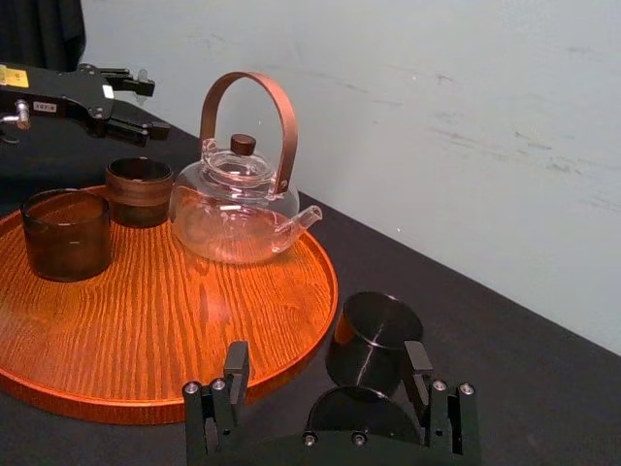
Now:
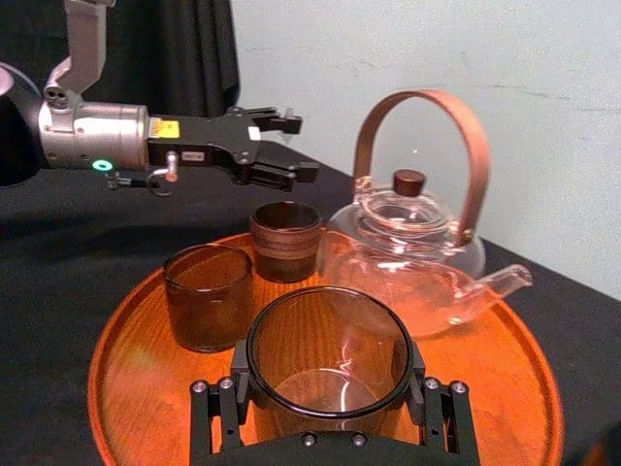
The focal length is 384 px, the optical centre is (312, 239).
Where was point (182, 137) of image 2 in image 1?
[32, 87]
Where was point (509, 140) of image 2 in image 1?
[329, 119]
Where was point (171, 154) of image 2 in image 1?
[21, 103]
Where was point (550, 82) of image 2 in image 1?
[355, 77]
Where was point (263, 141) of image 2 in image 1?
[116, 100]
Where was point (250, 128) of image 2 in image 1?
[104, 86]
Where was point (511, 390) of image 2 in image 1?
[312, 294]
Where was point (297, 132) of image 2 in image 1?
[150, 95]
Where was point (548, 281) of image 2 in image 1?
[352, 227]
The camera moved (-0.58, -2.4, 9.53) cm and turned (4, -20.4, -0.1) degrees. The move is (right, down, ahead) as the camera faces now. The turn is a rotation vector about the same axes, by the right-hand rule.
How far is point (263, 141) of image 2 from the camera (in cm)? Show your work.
Match in image 1: (116, 100)
Lens distortion: small
Without the rotation = (116, 100) rotated by (-4, 20.4, 0.1) degrees = (270, 142)
Parallax in x = 270 − 263 = 7 px, too small to triangulate
Depth by eye ≈ 89.5 cm
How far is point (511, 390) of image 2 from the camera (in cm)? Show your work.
Match in image 1: (312, 294)
Lens distortion: small
Without the rotation = (312, 294) rotated by (-4, 20.4, 0.1) degrees = (456, 327)
Parallax in y = 327 − 390 = -63 px
Pixels from centre = 327 − 239 = 88 px
Depth = (focal length × move down − pixels from centre × move ahead) / parallax = (384 × (-2.4) − 88 × 9.53) / (-63) = (-921.6 − 838.64) / (-63) = -1760.24 / (-63) = 27.9 cm
